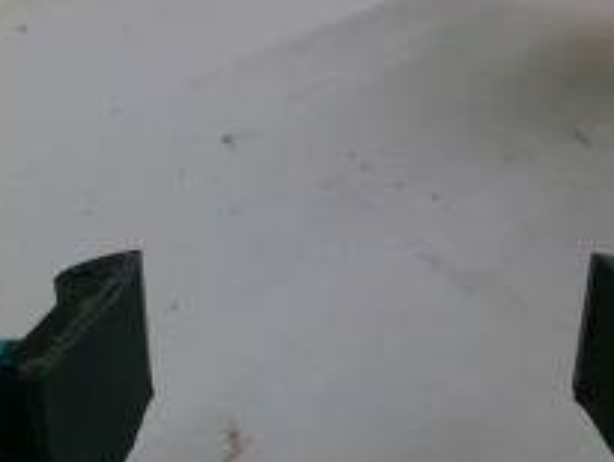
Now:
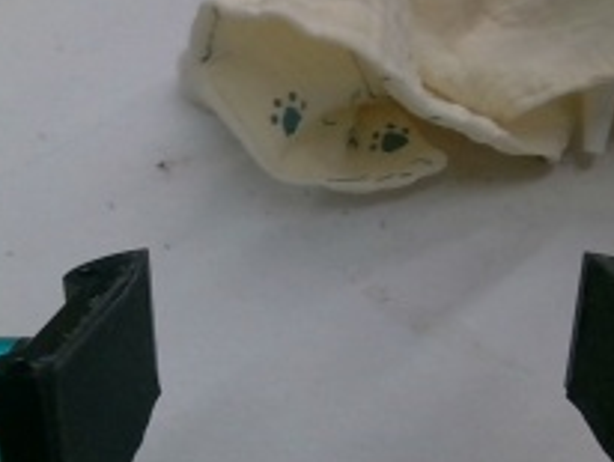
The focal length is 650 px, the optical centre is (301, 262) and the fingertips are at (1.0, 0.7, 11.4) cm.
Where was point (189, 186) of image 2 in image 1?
[252, 158]
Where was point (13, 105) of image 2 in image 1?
[86, 83]
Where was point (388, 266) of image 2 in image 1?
[440, 234]
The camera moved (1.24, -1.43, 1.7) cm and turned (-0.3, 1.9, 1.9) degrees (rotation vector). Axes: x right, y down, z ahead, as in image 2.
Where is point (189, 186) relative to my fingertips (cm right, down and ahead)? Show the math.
In image 1: (252, 158)
Lens distortion: small
With the camera's turn undone = (252, 158) rotated by (0.3, -1.9, -1.9) degrees = (227, 156)
Parallax in x = 227 - 189 = 38 px
Pixels from centre = 227 - 301 = -74 px
Depth = (focal length * move right - pixels from centre * move ahead) / parallax = (650 * 1.24 - (-74) * 1.7) / 38 = (806 - (-125.8)) / 38 = 931.8 / 38 = 24.5 cm
Right of the camera = (x - centre x) * depth / focal length = (189 - 301) * 24.5 / 650 = -4.2 cm
Down from the camera = (y - centre y) * depth / focal length = (186 - 262) * 24.5 / 650 = -2.9 cm
From the fingertips = (right, down, depth) - fingertips = (-4.2, -2.9, 24.5) - (1.0, 0.7, 11.4) = (-5.2, -3.6, 13.1) cm
Would closing now pinch that exact spot? no
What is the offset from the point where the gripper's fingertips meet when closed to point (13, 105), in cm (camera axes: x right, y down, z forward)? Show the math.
In image 1: (86, 83)
Lens distortion: small
With the camera's turn undone = (86, 83) rotated by (0.3, -1.9, -1.9) degrees = (56, 85)
Parallax in x = 56 - 13 = 43 px
Pixels from centre = 56 - 301 = -245 px
Depth = (focal length * move right - pixels from centre * move ahead) / parallax = (650 * 1.24 - (-245) * 1.7) / 43 = (806 - (-416.5)) / 43 = 1222.5 / 43 = 28.4 cm
Right of the camera = (x - centre x) * depth / focal length = (13 - 301) * 28.4 / 650 = -12.6 cm
Down from the camera = (y - centre y) * depth / focal length = (105 - 262) * 28.4 / 650 = -6.9 cm
From the fingertips = (right, down, depth) - fingertips = (-12.6, -6.9, 28.4) - (1.0, 0.7, 11.4) = (-13.6, -7.6, 17.0) cm
Would closing now pinch that exact spot? no
